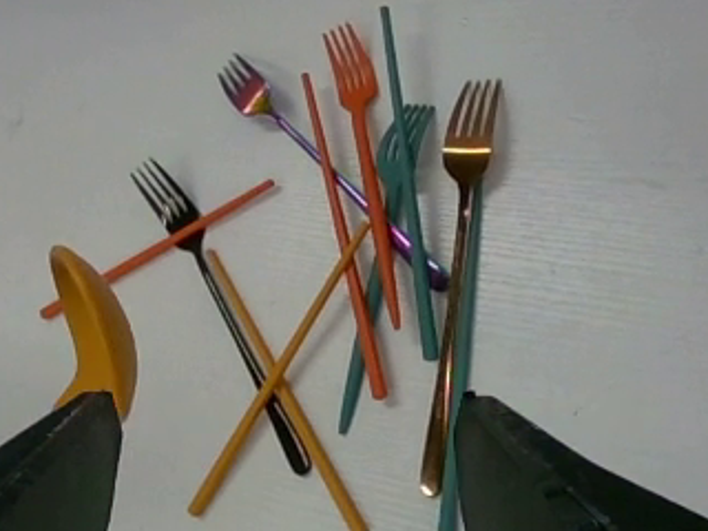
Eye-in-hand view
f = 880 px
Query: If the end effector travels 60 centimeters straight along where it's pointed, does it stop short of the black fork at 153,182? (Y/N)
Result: N
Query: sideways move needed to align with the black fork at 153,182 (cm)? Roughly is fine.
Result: 8 centimeters to the left
